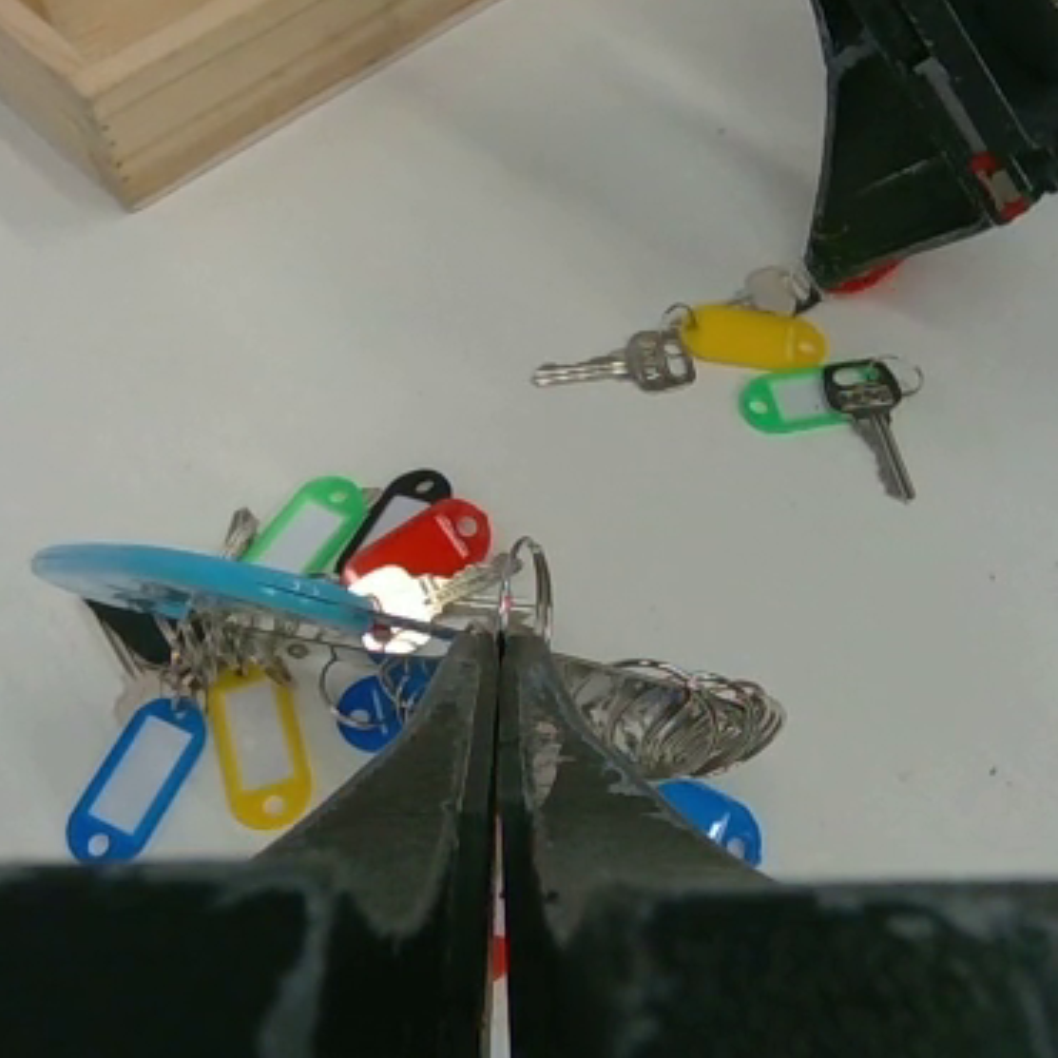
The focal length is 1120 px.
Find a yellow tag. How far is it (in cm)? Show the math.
Pixel: (249, 708)
Edges: (219, 760), (303, 741)
Apparent size = √((303 - 219)² + (760 - 741)²) = 86 px
True size ≈ 2.3 cm
Distance from the camera = focal length · true size / apparent size = 1120 · 2.3 / 86 = 30.0 cm
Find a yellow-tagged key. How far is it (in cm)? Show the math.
Pixel: (748, 337)
Edges: (680, 327), (829, 350)
Apparent size = √((829 - 680)² + (350 - 327)²) = 151 px
True size ≈ 5.0 cm
Distance from the camera = focal length · true size / apparent size = 1120 · 5.0 / 151 = 37.1 cm
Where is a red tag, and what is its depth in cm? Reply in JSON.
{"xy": [437, 543], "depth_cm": 32.1}
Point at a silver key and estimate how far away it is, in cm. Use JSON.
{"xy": [654, 360], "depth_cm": 36.7}
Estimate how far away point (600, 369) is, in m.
0.365
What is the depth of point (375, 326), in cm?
37.8
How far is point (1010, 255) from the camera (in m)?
0.391
